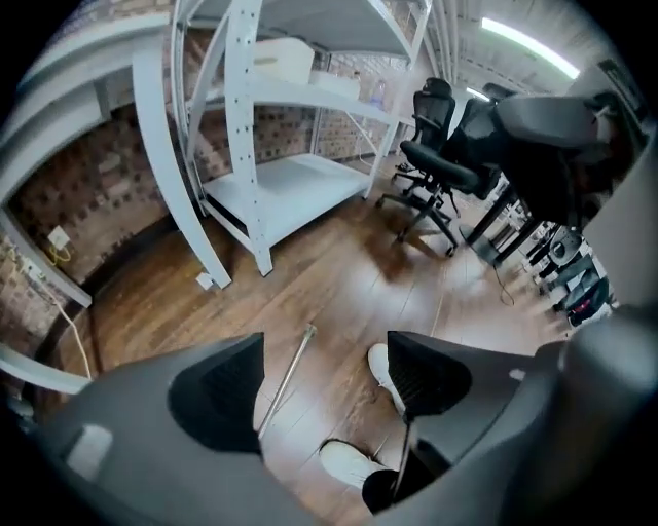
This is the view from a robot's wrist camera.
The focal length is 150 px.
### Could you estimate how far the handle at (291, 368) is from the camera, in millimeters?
Roughly 356 millimeters from the viewpoint.

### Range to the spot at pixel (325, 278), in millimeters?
Looks like 635 millimeters.

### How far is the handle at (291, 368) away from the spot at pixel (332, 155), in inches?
About 69.8 inches.

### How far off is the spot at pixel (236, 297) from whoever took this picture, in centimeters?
Roughly 51.8 centimeters from the viewpoint.

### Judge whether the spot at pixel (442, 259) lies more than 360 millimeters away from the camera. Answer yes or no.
yes

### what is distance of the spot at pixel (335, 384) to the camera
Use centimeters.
That's 39.9 centimeters.

